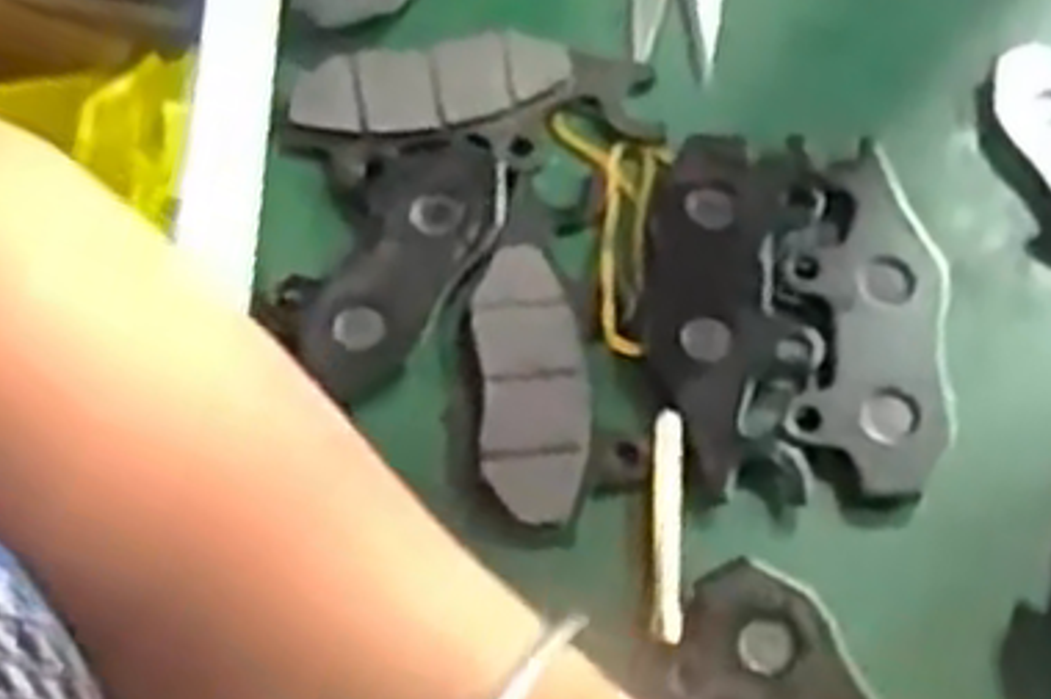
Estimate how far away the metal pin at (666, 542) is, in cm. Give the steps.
Edge pixels: (667, 408), (666, 644)
Physical size ~ 5.5 cm
Size in the image = sqrt((667 - 666)**2 + (644 - 408)**2) = 236 px
Focal length ~ 1800 px
Depth = focal length * physical size / size in the image = 1800 * 5.5 / 236 = 41.9 cm
